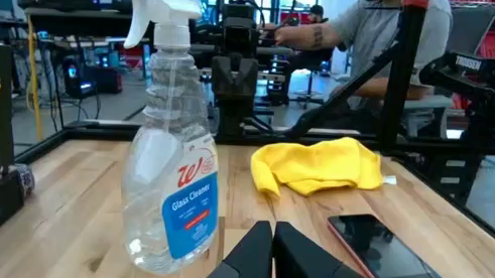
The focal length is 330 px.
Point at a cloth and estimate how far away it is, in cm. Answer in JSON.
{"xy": [335, 163], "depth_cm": 60.0}
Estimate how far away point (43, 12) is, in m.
0.910
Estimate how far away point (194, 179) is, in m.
0.342
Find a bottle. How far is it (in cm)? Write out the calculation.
Location: (168, 183)
Edges: (169, 22), (169, 273)
Apparent size = 273 − 22 = 251 px
True size ≈ 24.3 cm
Distance from the camera = focal length × true size / apparent size = 330 × 24.3 / 251 = 31.9 cm
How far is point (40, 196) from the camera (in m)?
0.484
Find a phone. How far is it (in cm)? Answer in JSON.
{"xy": [390, 263], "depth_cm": 37.0}
